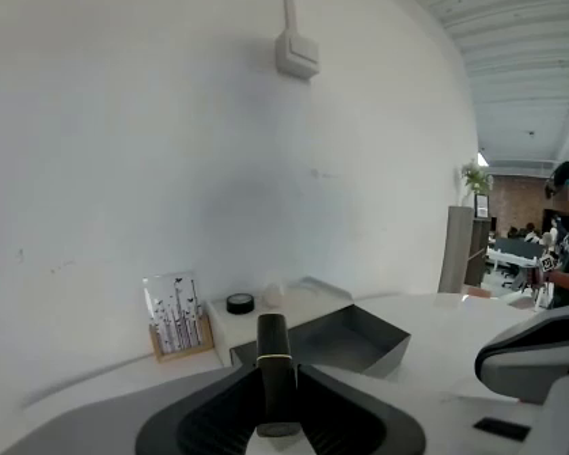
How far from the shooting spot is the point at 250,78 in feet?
1.22

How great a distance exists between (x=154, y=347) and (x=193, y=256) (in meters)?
0.17

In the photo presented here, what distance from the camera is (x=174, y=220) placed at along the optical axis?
31.3cm

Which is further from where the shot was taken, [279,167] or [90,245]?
[279,167]

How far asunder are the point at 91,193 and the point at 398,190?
0.79 m

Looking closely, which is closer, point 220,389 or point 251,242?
point 220,389

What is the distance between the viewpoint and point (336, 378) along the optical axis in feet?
0.23

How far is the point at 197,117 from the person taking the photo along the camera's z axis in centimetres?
32.6

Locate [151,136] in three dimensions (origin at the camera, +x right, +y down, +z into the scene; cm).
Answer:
(-20.8, -15.3, 28.9)

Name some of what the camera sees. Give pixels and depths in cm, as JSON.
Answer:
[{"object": "box", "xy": [344, 337], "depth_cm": 32.9}, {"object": "tube", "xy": [274, 375], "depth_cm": 8.9}]

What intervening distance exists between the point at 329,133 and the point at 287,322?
426 millimetres

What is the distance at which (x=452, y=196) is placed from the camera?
1.00 m

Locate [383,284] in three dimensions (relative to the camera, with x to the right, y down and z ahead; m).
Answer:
(0.338, 0.184, 0.639)

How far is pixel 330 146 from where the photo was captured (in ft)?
1.58

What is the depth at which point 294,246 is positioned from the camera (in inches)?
17.25

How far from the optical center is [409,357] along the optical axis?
0.28 meters

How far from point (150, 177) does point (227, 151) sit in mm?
137
